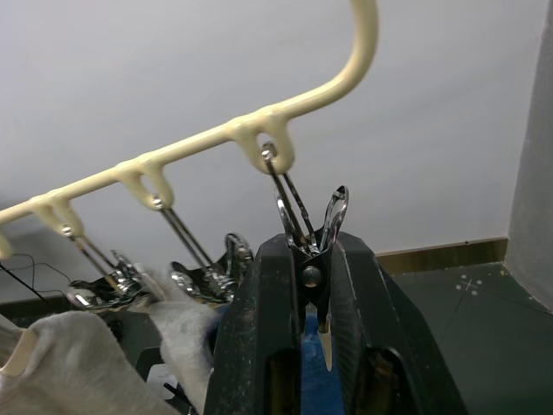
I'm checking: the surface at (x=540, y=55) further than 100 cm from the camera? no
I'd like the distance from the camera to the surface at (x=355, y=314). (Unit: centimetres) 6.7
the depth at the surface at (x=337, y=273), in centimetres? 8.2
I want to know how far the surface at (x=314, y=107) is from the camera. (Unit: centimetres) 12.3
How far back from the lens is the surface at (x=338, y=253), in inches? 3.3
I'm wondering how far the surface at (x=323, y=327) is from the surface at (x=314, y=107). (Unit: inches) 3.0
